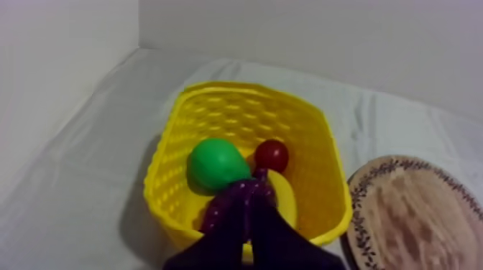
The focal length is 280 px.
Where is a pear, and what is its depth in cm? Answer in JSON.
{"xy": [216, 164], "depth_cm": 33.0}
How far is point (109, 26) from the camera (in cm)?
51.5
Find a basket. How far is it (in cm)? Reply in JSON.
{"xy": [316, 128], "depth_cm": 34.3}
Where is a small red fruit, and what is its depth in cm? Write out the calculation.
Location: (272, 155)
Edge pixels: (254, 155), (288, 156)
Size in pixels = √((288 − 254)² + (156 − 155)²) = 34 px
Physical size ≈ 4.8 cm
Distance = focal length × physical size / size in pixels = 280 × 4.8 / 34 = 39.5 cm
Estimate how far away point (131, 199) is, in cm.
34.3
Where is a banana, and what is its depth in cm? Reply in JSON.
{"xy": [285, 197], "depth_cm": 32.6}
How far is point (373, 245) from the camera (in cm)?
31.8
